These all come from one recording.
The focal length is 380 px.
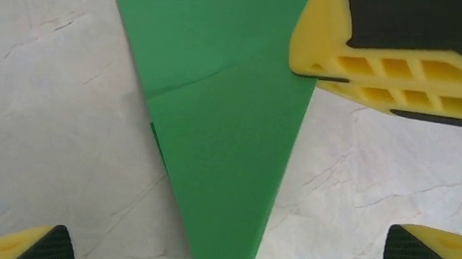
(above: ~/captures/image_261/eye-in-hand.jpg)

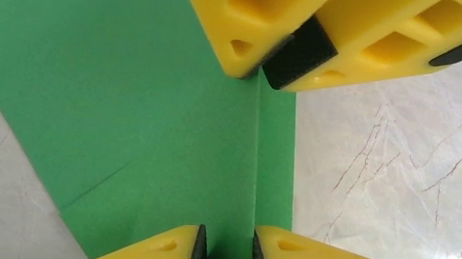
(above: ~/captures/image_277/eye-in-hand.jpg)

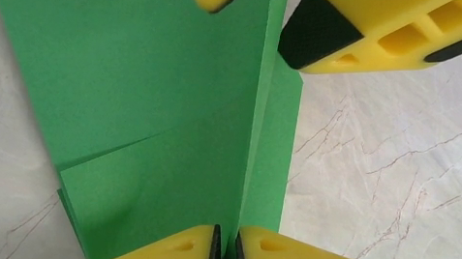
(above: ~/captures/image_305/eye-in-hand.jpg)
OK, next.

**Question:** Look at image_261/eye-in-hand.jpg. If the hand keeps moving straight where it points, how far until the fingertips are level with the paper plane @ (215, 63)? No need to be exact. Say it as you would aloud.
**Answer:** Eighty-five millimetres

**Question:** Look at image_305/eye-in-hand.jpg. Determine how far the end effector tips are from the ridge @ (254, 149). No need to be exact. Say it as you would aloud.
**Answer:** Forty-four millimetres

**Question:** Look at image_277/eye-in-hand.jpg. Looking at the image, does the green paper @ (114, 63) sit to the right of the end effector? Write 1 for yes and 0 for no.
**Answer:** 0

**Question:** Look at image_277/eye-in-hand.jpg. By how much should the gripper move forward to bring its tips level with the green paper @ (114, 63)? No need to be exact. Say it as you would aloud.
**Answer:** Sixty-four millimetres

